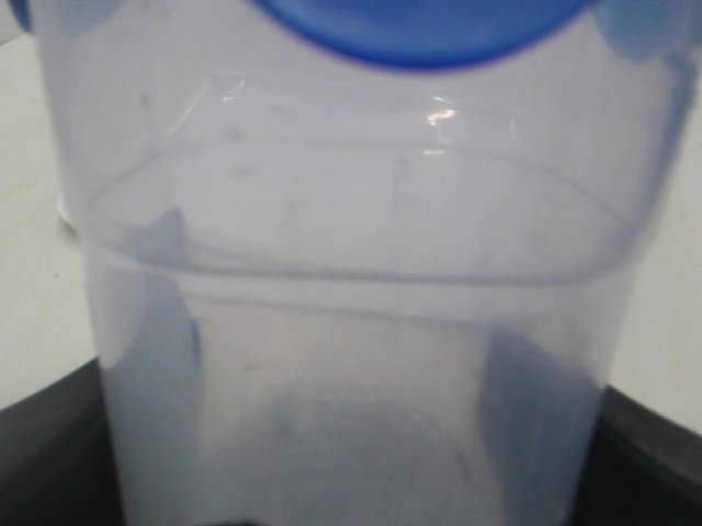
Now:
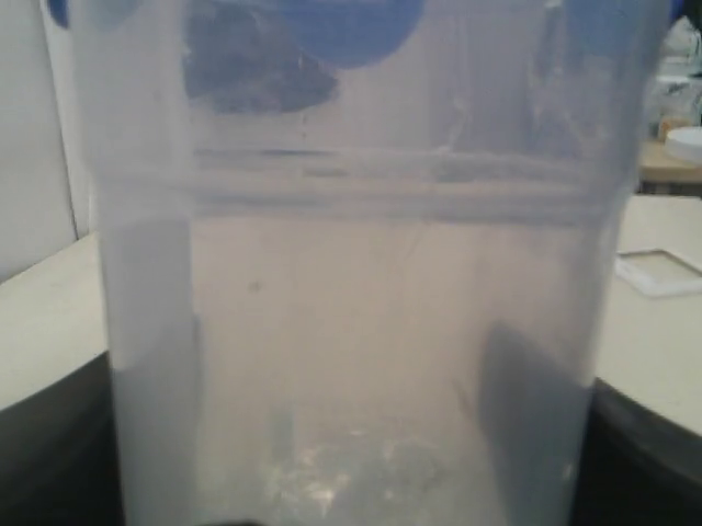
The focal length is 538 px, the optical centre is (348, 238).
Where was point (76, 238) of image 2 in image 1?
out of view
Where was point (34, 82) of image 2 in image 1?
out of view
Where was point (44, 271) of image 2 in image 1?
out of view
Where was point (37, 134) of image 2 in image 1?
out of view
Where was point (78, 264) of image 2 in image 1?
out of view
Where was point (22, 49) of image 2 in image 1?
out of view
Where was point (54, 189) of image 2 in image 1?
out of view
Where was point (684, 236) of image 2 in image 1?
out of view
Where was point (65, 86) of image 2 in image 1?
out of view
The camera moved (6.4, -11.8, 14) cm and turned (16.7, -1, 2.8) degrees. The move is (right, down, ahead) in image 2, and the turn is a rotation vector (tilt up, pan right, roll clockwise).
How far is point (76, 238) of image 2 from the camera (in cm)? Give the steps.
Match in image 1: out of view, so can't triangulate
Estimated depth ≈ 61.0 cm
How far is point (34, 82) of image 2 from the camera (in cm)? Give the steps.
Match in image 1: out of view, so can't triangulate
Estimated depth ≈ 54.9 cm
